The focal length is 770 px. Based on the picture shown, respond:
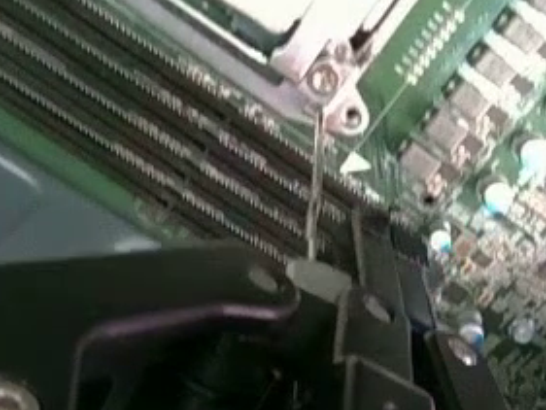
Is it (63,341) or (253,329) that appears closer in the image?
(63,341)

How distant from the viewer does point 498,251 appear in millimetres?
223

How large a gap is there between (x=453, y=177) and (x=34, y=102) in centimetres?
11.8

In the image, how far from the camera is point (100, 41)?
21.2cm

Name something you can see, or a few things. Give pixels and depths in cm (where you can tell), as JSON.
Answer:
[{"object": "thin wire lever", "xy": [317, 175]}, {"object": "cover", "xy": [346, 24], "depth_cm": 20.0}]

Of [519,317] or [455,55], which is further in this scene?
[519,317]

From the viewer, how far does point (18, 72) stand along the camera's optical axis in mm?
216

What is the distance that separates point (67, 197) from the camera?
0.733ft

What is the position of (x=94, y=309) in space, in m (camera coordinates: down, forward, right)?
(0.012, 0.091, -0.021)

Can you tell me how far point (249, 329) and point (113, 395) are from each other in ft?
0.069

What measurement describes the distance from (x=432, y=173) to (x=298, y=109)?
4.0 centimetres

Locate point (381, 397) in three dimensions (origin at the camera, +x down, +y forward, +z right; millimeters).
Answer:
(24, 94, 14)

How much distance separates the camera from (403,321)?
12.2cm

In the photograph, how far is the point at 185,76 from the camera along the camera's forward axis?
21.3cm

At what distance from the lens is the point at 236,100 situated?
21.5 cm

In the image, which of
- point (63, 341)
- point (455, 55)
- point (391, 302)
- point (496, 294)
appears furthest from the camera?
point (496, 294)

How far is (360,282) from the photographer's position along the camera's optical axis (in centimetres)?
13.3

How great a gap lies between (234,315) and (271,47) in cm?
11.6
